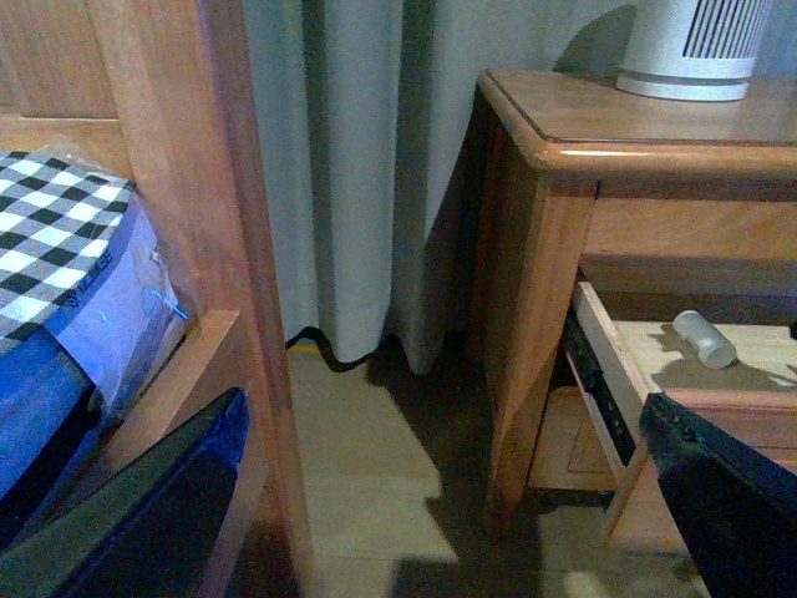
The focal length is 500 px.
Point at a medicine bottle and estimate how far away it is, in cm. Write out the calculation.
Location: (706, 338)
Endpoints: (678, 315), (728, 365)
Apparent size = √((728 - 678)² + (365 - 315)²) = 71 px
Real size ≈ 5.5 cm
Distance = focal length · real size / apparent size = 500 · 5.5 / 71 = 38.7 cm
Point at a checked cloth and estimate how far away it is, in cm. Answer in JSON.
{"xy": [50, 238], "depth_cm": 23.8}
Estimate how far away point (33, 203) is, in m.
0.26
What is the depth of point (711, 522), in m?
0.08
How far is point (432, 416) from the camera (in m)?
0.81
